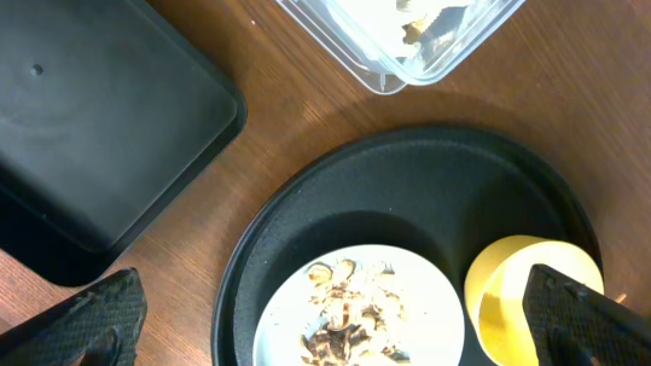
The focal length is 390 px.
Q: Is the round black tray at (426, 190) to the left or right of the shallow black rectangular tray at (99, 112) in the image?
A: Right.
Q: Vertical direction only, in the image: which way is the round black tray at (426, 190) from the shallow black rectangular tray at (99, 112), up or down?
A: Down.
